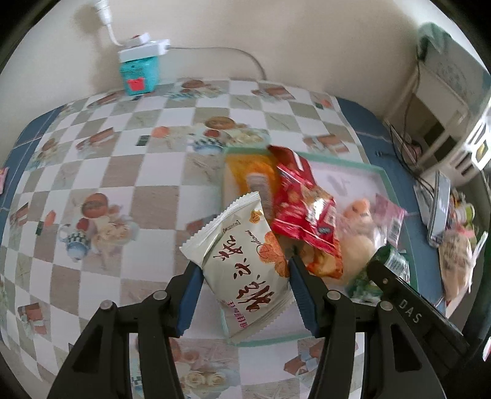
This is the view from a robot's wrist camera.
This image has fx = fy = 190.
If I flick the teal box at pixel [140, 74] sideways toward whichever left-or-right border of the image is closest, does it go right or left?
Left
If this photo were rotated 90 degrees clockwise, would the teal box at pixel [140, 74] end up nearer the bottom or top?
Top
